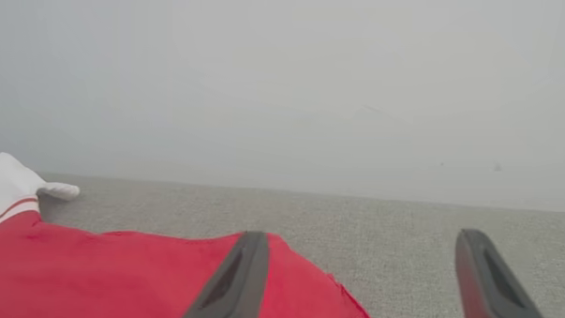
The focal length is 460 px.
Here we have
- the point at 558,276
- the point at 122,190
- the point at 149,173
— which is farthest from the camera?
the point at 149,173

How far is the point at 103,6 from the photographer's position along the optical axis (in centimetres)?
52.9

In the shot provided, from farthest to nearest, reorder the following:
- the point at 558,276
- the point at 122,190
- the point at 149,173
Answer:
the point at 149,173 → the point at 122,190 → the point at 558,276

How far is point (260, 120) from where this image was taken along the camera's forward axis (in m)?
0.57

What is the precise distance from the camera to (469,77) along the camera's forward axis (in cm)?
49.2

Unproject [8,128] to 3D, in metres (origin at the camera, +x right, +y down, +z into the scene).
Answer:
(-0.341, -0.038, 0.637)

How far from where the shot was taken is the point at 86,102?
597 mm

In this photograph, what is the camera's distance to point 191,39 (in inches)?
20.94

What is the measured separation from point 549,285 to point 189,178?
45.0cm

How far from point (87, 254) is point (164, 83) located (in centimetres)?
27.9

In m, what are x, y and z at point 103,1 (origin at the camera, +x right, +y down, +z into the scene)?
(-0.188, -0.168, 0.527)

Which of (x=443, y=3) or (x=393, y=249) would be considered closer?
(x=393, y=249)

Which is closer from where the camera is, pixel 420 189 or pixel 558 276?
pixel 558 276

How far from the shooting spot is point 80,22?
1.785 feet

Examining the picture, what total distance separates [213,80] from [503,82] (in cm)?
32.9

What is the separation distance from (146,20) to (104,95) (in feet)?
0.37

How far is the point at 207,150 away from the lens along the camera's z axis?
1.968 feet

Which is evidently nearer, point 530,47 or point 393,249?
point 393,249

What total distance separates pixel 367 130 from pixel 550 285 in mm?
293

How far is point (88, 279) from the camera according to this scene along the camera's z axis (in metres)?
0.31

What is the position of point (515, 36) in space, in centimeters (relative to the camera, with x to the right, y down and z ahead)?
(24.6, -13.0, 46.1)

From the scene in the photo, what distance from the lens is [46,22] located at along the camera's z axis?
0.55 m

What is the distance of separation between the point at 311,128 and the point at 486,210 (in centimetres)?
24.2
